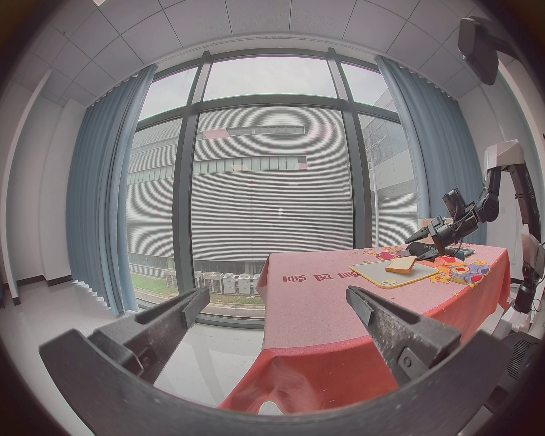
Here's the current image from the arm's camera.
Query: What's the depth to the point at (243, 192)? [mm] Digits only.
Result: 1159
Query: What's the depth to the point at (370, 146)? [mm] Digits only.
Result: 1115
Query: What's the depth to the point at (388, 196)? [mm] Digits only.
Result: 1098
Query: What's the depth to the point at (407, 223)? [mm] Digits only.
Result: 1082
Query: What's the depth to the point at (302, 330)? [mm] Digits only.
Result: 191
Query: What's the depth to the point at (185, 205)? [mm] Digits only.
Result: 1093
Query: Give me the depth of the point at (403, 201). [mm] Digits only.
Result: 1089
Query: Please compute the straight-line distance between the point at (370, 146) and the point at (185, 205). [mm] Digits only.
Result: 1703
